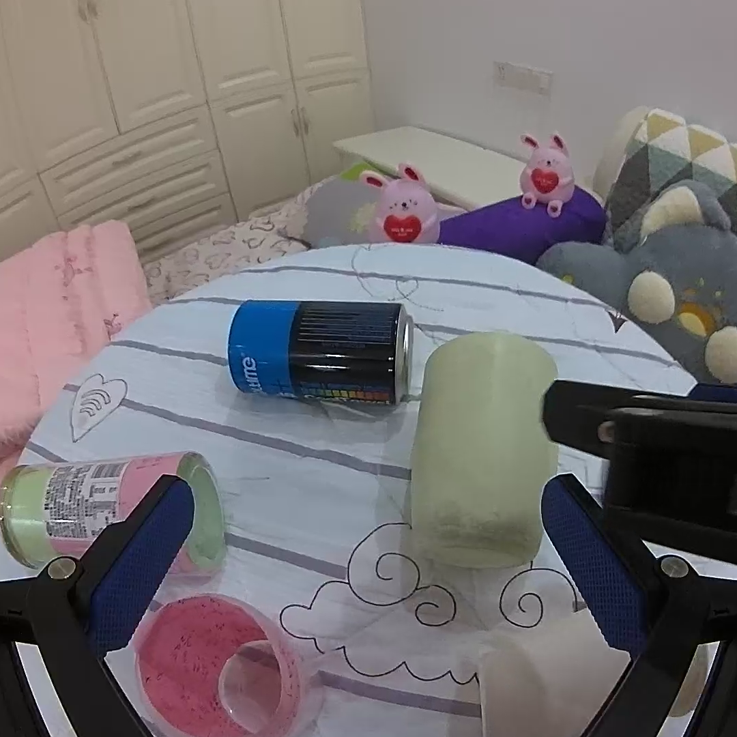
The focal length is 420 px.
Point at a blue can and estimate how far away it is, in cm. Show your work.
Pixel: (288, 349)
Opposite edges: (228, 344), (410, 355)
Span in pixels = sqrt((410 - 228)^2 + (355 - 344)^2) = 182 px
True span: about 11.3 cm
Distance from the camera = focal length * true span / span in pixels = 420 * 11.3 / 182 = 26.1 cm
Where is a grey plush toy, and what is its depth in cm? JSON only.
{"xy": [716, 297], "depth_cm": 50.6}
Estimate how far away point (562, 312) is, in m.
0.321
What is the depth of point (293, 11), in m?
1.341
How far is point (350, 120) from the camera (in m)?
1.821
